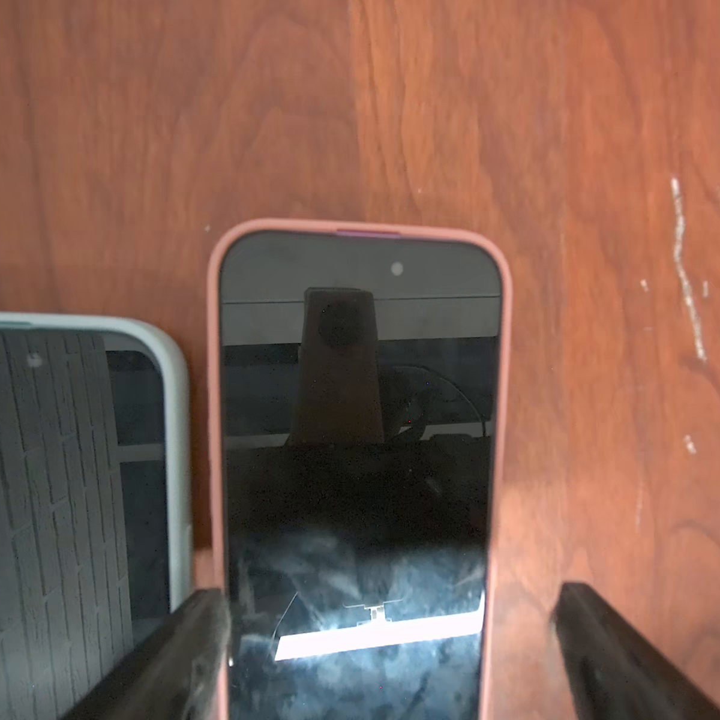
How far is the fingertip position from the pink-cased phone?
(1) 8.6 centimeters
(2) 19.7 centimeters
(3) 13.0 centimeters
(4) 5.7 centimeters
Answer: 4
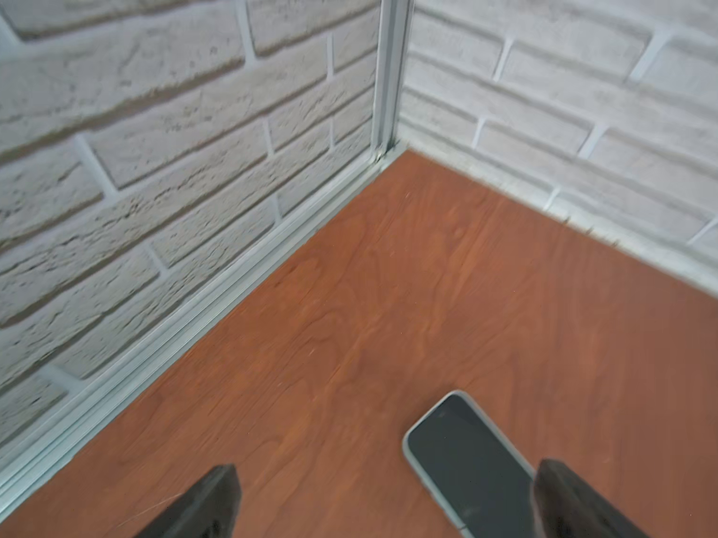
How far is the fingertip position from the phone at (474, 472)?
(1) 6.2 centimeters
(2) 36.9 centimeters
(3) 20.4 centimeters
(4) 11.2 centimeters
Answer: 3
